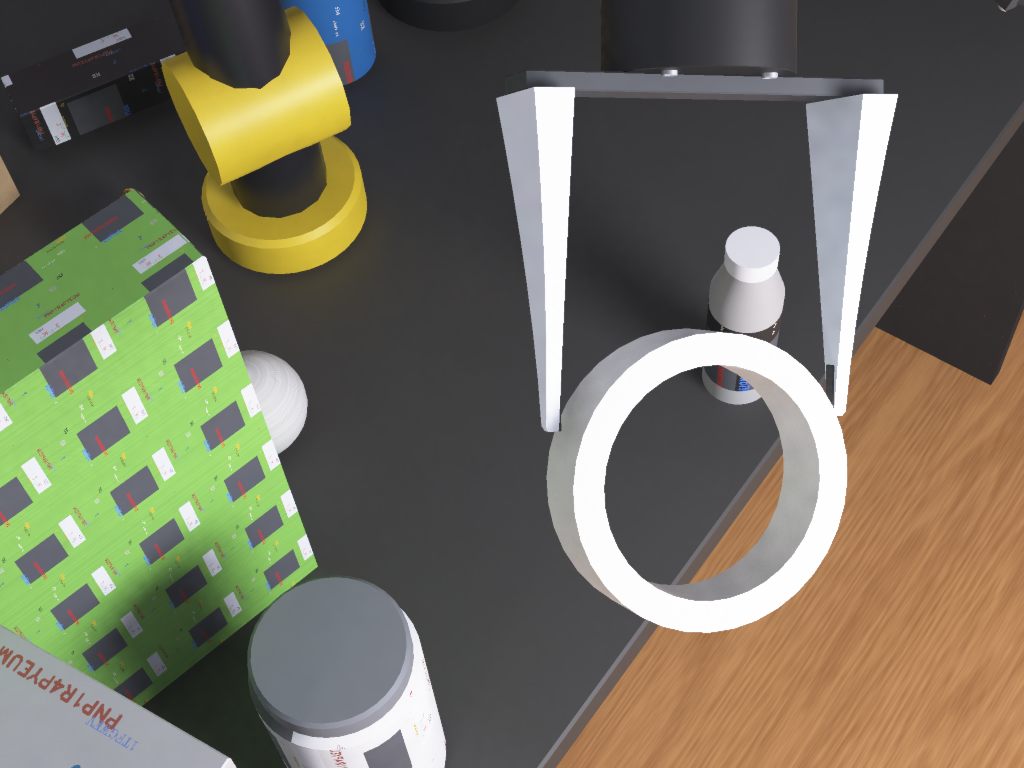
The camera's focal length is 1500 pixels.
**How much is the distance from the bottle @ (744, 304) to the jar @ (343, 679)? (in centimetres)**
32 centimeters

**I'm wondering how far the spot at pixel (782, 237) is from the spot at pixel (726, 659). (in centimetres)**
63 centimeters

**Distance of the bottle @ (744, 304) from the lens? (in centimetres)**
85 centimeters

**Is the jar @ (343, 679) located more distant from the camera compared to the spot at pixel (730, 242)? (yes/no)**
no

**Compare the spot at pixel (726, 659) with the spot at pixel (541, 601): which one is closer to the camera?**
the spot at pixel (541, 601)

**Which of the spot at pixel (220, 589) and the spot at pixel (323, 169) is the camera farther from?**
the spot at pixel (323, 169)

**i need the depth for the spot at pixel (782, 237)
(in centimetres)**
100 centimeters

